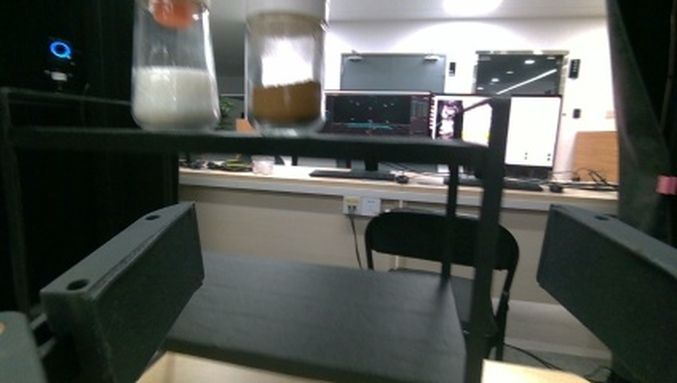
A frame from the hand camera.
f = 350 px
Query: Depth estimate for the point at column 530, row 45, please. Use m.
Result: 3.491 meters
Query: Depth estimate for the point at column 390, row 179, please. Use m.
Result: 1.662 meters
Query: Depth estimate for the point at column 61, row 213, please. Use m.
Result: 1.383 meters
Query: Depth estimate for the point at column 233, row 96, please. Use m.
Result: 4.824 meters
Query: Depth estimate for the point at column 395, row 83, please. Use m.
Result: 3.784 meters
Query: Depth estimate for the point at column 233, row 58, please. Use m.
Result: 4.750 meters
